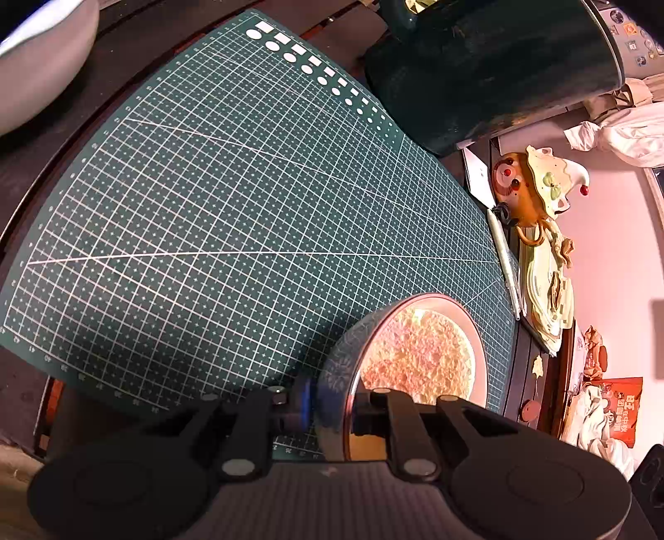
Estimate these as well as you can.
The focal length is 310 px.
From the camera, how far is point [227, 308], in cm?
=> Close to 15.1 cm.
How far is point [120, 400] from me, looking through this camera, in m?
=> Its depth is about 0.114 m.
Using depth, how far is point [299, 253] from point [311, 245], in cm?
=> I get 1.0 cm.
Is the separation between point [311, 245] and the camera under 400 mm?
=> Yes.
